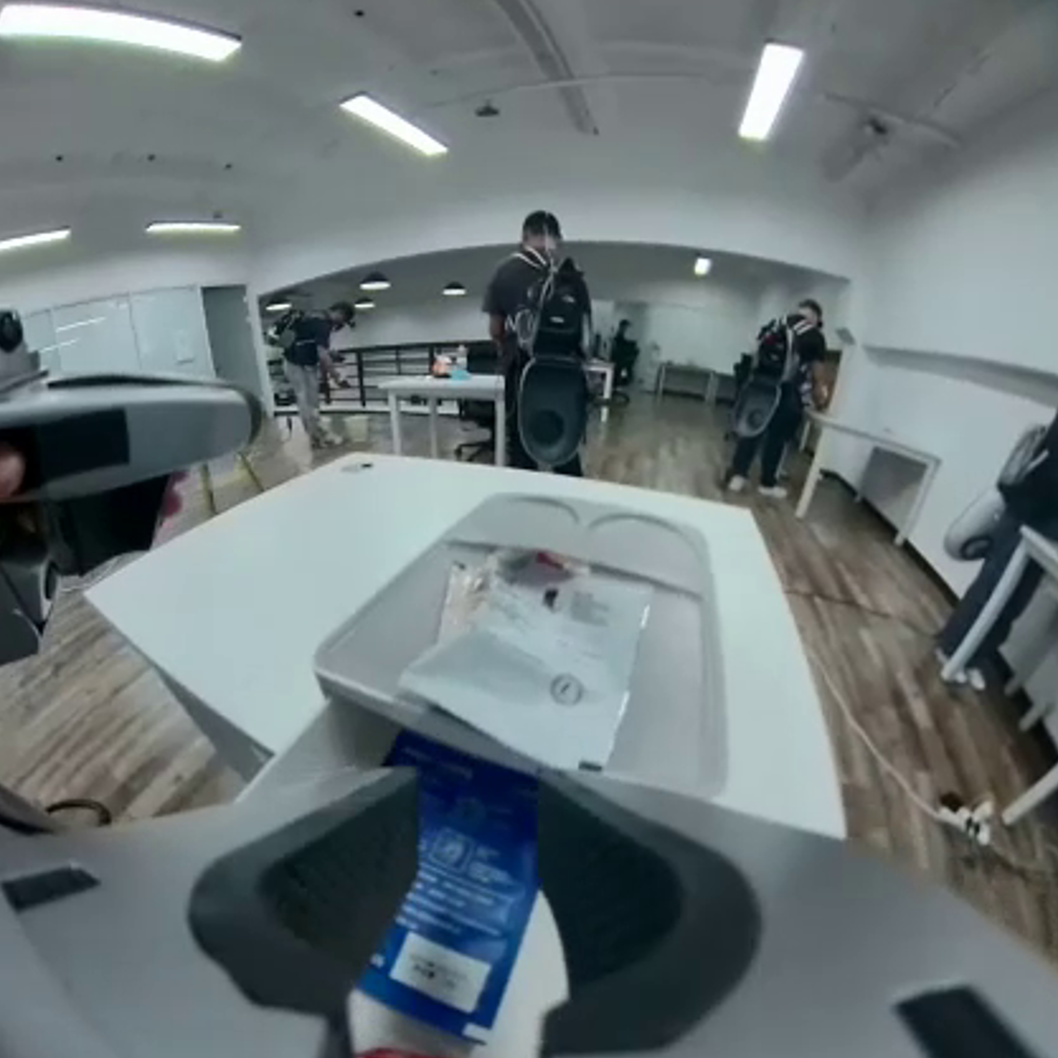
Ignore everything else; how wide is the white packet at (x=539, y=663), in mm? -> 87 millimetres.
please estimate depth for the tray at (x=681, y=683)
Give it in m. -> 0.168 metres.
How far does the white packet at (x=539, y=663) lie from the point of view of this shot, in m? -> 0.166 metres.
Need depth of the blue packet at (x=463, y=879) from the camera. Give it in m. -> 0.151 metres.
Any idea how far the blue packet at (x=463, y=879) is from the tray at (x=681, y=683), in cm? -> 13.8 centimetres.
